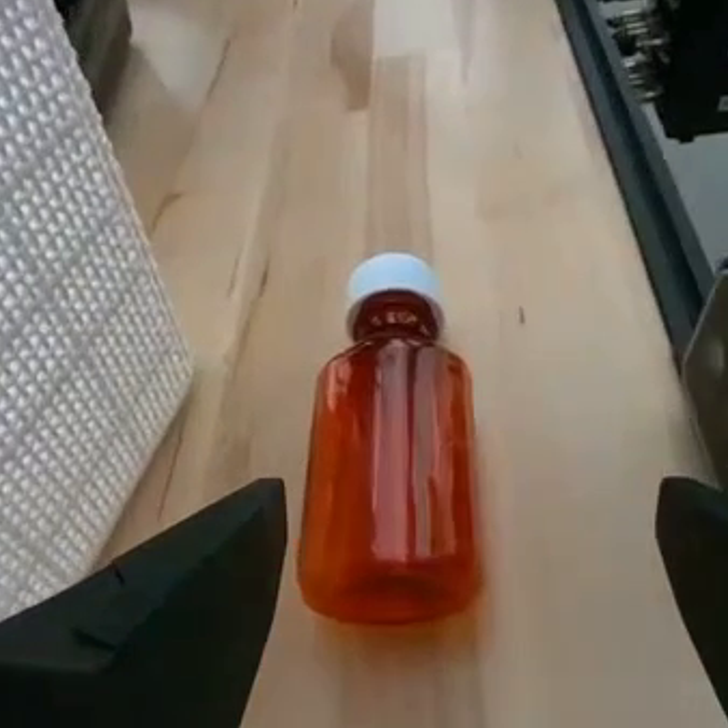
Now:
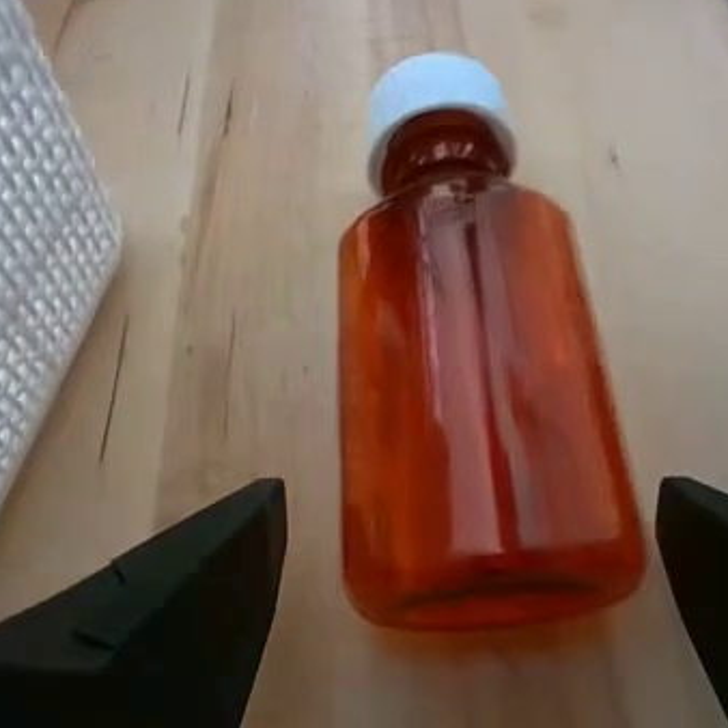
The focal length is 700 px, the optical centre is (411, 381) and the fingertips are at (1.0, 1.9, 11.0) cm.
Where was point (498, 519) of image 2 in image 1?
[405, 543]
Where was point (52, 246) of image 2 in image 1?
[151, 378]
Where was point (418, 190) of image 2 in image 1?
[374, 342]
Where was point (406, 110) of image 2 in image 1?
[371, 290]
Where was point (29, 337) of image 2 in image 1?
[131, 436]
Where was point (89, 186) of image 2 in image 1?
[175, 340]
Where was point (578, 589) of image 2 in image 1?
[445, 594]
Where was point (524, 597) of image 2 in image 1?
[413, 598]
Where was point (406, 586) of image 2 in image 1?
[338, 581]
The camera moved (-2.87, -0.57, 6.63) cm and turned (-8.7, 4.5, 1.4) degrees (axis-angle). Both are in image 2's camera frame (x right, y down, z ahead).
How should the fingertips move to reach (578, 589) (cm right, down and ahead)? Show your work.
Same point in image 1: (445, 594)
Lens distortion: small
Without the rotation = (445, 594) rotated by (8.7, -4.5, -1.4) degrees = (393, 482)
Shift in x = 393 - 578 = -185 px
Pixels from centre = 393 - 411 = -18 px
Depth = (focal length * move right - pixels from centre * move ahead) / shift = (700 * (-2.87) - (-18) * 6.63) / (-185) = (-2009 - (-119.34)) / (-185) = -1889.66 / (-185) = 10.2 cm
Right of the camera = (x - centre x) * depth / focal length = (578 - 411) * 10.2 / 700 = 2.4 cm
Down from the camera = (y - centre y) * depth / focal length = (589 - 381) * 10.2 / 700 = 3.0 cm
From the fingertips = (right, down, depth) - fingertips = (2.4, 3.0, 10.2) - (1.0, 1.9, 11.0) = (1.4, 1.1, -0.8) cm
Would closing now pinch that exact spot? yes
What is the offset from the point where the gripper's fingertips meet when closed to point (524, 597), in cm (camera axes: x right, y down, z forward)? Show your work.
Same point in image 1: (413, 598)
Lens distortion: small
Without the rotation = (413, 598) rotated by (8.7, -4.5, -1.4) degrees = (363, 487)
Shift in x = 363 - 524 = -161 px
Pixels from centre = 363 - 411 = -48 px
Depth = (focal length * move right - pixels from centre * move ahead) / shift = (700 * (-2.87) - (-48) * 6.63) / (-161) = (-2009 - (-318.24)) / (-161) = -1690.76 / (-161) = 10.5 cm
Right of the camera = (x - centre x) * depth / focal length = (524 - 411) * 10.5 / 700 = 1.7 cm
Down from the camera = (y - centre y) * depth / focal length = (597 - 381) * 10.5 / 700 = 3.2 cm
From the fingertips = (right, down, depth) - fingertips = (1.7, 3.2, 10.5) - (1.0, 1.9, 11.0) = (0.7, 1.3, -0.5) cm
Would closing now pinch that exact spot? maybe
